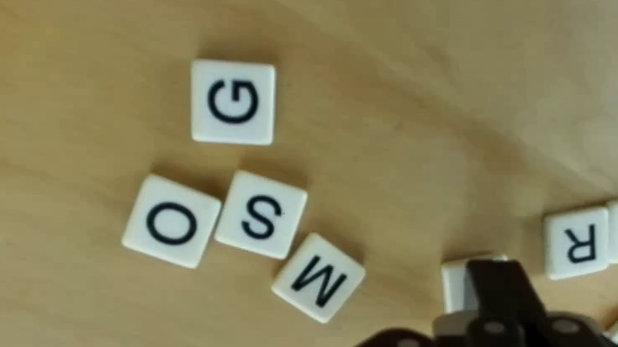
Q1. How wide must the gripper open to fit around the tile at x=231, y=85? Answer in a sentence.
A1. The tile at x=231, y=85 has a width of 0.7 inches.

